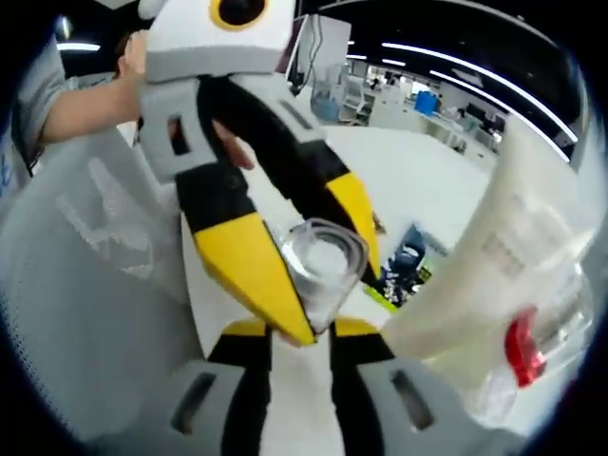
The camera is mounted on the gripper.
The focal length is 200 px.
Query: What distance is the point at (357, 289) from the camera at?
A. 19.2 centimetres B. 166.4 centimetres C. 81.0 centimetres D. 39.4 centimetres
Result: A
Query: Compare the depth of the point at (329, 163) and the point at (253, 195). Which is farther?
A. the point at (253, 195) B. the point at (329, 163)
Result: A
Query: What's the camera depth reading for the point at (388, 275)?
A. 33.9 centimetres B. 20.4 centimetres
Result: B
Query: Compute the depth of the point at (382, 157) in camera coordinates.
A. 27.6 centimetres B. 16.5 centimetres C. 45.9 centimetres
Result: C
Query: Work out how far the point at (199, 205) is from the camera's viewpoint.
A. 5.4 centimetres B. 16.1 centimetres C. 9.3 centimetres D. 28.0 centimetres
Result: A
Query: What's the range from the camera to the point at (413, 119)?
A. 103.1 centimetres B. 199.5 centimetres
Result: B
